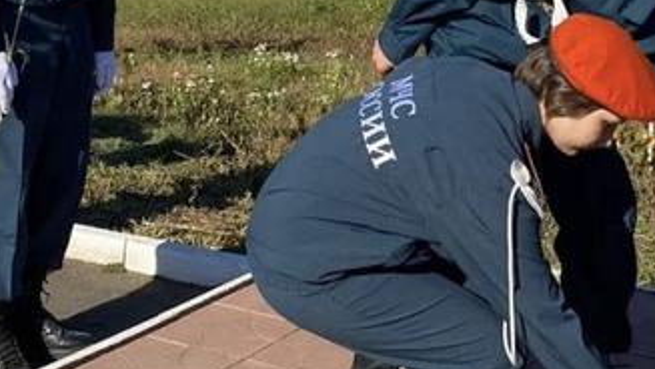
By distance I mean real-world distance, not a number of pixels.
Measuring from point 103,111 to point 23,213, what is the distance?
13.0 feet

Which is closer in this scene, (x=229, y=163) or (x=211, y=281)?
(x=211, y=281)

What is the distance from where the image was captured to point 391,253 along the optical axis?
3250 mm

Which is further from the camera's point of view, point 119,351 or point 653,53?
point 119,351

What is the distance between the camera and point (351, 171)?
3.21 metres

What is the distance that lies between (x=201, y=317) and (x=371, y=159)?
1893 mm

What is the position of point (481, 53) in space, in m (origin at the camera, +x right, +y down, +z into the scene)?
(0.38, -0.32, 3.62)

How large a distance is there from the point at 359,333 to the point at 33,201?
177 centimetres

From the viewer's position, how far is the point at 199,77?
9385mm

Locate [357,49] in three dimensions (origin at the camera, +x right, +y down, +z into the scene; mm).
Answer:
(228, -1024, 11287)

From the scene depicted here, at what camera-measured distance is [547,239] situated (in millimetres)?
5905

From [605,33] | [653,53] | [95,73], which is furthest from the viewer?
[95,73]

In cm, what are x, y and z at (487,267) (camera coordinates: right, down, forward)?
(32, 17, 300)

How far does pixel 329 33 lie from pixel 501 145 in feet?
30.3

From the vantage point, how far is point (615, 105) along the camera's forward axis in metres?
2.82

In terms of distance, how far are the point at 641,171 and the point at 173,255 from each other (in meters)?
2.32

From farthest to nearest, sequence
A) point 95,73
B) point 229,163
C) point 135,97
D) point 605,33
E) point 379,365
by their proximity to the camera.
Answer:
point 135,97 > point 229,163 > point 95,73 > point 379,365 > point 605,33

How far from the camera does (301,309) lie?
3.35m

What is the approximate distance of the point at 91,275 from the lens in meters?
5.82

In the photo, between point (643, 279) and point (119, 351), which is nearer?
point (119, 351)

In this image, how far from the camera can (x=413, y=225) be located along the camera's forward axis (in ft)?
10.5

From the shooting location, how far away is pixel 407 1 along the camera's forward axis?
3.75 m

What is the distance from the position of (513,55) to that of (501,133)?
634 mm
